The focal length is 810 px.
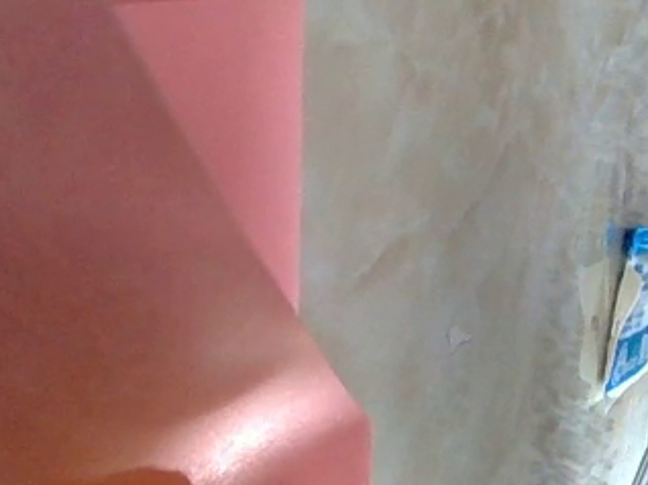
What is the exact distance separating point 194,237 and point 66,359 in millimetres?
19

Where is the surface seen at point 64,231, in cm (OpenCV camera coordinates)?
(-2.3, -0.1, 7.1)

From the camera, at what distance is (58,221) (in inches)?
2.78

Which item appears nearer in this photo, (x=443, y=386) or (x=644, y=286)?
(x=443, y=386)

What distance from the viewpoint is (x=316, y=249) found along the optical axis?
122 mm

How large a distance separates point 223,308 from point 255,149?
0.019 metres

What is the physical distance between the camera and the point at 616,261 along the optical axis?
0.355m

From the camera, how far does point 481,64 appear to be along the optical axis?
173 mm

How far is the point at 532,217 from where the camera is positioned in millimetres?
227

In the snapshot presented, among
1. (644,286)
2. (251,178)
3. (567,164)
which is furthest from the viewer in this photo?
(644,286)

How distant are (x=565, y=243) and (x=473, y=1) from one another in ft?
0.409

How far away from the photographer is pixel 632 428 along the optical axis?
1.641 feet

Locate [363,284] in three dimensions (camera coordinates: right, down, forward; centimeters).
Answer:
(0.7, 0.7, 13.8)

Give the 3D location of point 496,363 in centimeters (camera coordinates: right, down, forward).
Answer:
(4.6, 3.3, 21.7)

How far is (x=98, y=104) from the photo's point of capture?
73 millimetres

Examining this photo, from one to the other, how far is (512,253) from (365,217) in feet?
0.301

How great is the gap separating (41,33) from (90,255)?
2.0 cm

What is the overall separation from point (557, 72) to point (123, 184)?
0.584 feet

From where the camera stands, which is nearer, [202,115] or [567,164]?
[202,115]

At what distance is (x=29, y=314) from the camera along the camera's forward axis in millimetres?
69

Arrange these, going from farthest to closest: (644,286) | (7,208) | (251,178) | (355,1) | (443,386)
(644,286)
(443,386)
(355,1)
(251,178)
(7,208)

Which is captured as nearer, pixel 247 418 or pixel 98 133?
pixel 98 133

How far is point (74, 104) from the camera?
71 mm
